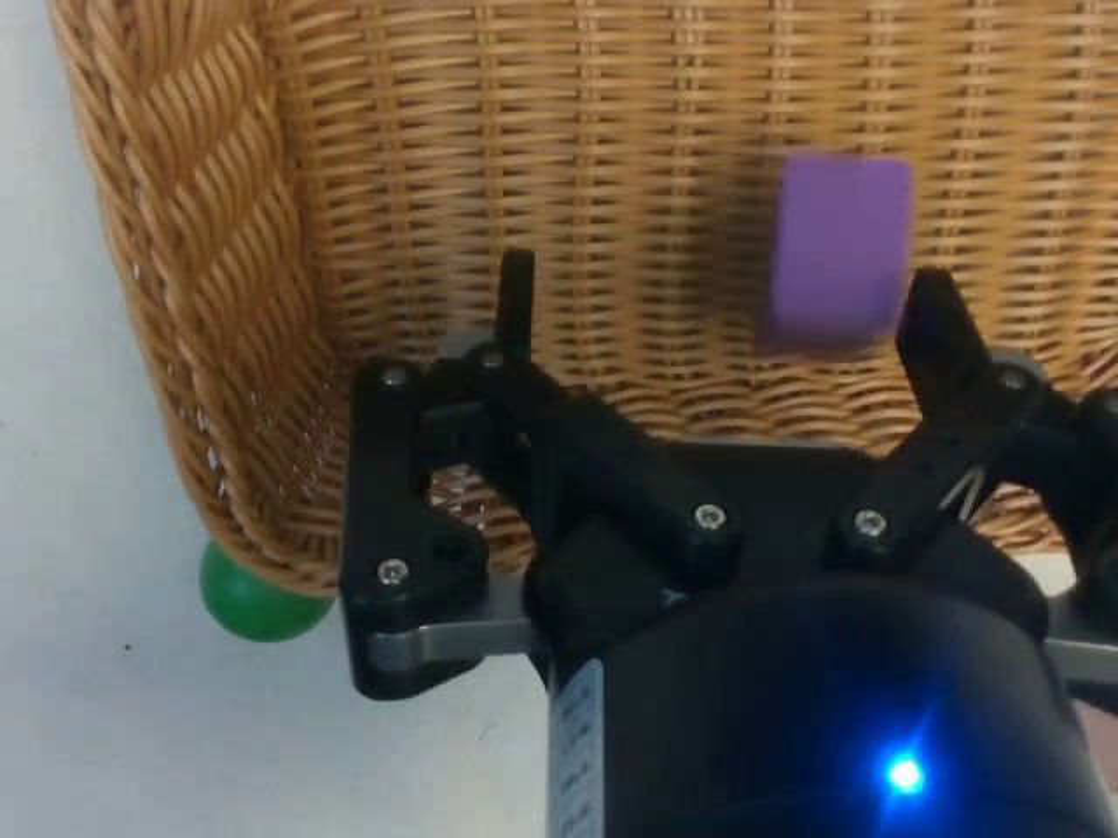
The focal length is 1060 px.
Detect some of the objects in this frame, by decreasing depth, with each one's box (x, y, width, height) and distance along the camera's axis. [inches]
1. green ball: [201, 541, 133, 101]; 12.9 in
2. brown wicker basket: [52, 0, 1066, 592]; 11.0 in
3. purple block: [770, 155, 144, 189]; 8.5 in

